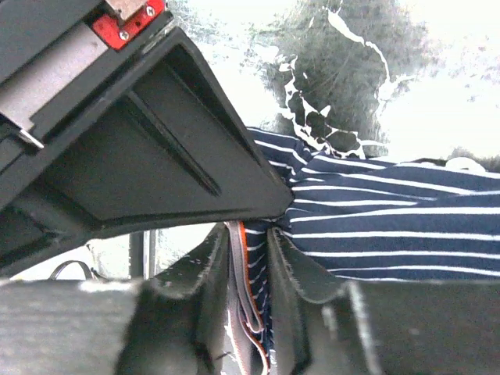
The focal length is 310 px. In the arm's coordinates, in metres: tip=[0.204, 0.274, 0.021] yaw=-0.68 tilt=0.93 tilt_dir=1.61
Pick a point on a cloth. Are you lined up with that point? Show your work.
Cloth: at (372, 219)
Spot straight below the gripper: (269, 222)
Offset right in the picture ≈ 0.057 m
Offset up in the picture ≈ 0.017 m
Picture right, in the arm's axes = (cos(yaw), sin(yaw)) = (cos(-0.68), sin(-0.68)) = (0.778, -0.629)
Picture up, in the arm's axes = (-sin(yaw), cos(yaw)) = (0.629, 0.778)
Move = offset right × picture right + offset up × picture up = 0.057 × (0.778, -0.629) + 0.017 × (0.629, 0.778) = (0.055, -0.023) m
Target = tip + move = (0.204, 0.274) + (0.055, -0.023) = (0.259, 0.251) m
Length of the move = √(0.055² + (-0.023)²) = 0.060 m
Lined up (within 0.02 m)? 0.060 ≥ 0.02, so no
